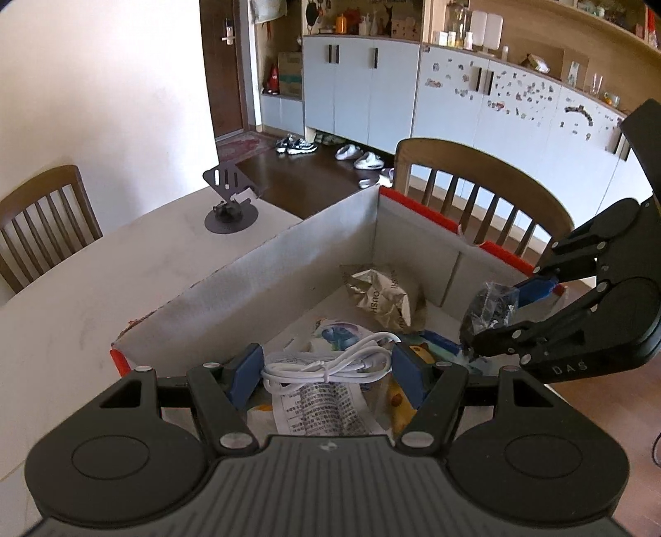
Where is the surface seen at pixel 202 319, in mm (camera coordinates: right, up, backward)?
(-93, -33, -216)

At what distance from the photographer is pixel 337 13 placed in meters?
1.792

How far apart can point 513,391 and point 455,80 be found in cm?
183.8

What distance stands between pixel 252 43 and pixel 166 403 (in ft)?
9.993

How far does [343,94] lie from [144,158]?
1557 millimetres

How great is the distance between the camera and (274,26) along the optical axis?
83.05 inches

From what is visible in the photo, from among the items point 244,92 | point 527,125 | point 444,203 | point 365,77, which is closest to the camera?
point 444,203

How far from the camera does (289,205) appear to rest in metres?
1.868

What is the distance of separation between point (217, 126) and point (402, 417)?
307.7cm

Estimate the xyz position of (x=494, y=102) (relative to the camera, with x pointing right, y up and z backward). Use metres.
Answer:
(0.892, 0.926, -1.291)

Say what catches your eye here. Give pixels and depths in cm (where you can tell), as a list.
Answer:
- red-rimmed cardboard box (417, 209): 27.9 cm
- dark phone stand (229, 207)
- crumpled brown snack bag (384, 295): 27.7 cm
- coiled white cable (326, 368)

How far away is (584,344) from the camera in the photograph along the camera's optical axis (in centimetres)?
10.4

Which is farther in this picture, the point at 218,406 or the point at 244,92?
the point at 244,92

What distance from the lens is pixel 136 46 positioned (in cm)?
66.0

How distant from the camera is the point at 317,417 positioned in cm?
18.2

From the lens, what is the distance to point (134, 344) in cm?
17.5

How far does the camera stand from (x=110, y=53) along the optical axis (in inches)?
23.92

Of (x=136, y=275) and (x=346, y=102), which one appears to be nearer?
(x=136, y=275)
